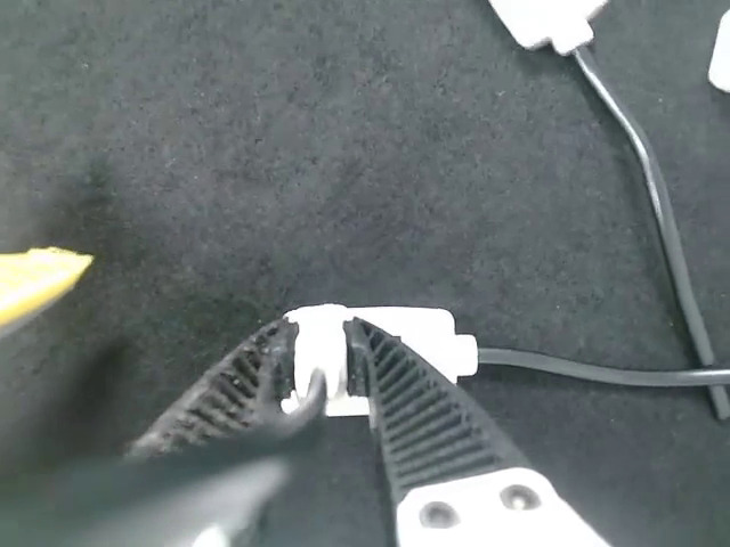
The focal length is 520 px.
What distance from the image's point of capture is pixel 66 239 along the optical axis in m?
0.17

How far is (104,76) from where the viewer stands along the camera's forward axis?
174 mm

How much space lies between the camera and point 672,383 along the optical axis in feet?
0.53

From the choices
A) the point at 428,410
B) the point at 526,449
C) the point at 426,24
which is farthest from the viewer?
the point at 426,24

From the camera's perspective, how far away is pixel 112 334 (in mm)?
160

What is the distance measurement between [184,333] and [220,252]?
2.7 cm

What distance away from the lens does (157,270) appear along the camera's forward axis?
163 mm

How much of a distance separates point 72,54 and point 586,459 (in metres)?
0.21

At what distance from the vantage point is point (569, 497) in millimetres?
156

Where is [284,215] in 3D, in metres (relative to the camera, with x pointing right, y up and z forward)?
(-0.024, 0.016, 0.167)

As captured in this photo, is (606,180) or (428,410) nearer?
(428,410)

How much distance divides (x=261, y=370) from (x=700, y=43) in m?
0.19

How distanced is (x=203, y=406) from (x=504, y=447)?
2.13 inches

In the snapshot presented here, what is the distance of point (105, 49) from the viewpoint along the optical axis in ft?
0.58

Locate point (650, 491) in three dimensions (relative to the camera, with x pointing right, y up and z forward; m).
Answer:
(0.088, -0.068, 0.156)

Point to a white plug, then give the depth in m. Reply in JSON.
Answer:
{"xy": [428, 335], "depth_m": 0.151}

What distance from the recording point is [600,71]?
177 millimetres

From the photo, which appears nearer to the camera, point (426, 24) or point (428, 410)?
point (428, 410)
